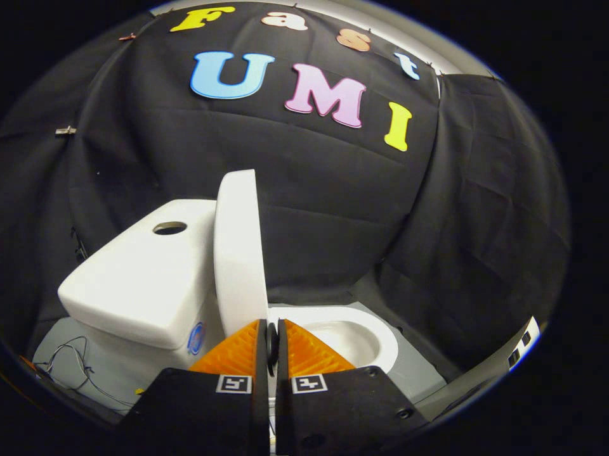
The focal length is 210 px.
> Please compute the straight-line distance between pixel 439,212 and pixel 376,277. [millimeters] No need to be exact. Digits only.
651
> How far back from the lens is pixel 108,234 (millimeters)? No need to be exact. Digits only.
635
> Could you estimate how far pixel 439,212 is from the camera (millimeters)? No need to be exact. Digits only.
1037
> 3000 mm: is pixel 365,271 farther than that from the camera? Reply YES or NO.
NO
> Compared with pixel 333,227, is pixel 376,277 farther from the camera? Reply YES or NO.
YES
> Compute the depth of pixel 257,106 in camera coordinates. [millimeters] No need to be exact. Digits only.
661
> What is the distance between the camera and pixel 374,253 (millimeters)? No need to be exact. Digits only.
1213
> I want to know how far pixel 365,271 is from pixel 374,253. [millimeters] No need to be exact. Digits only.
166
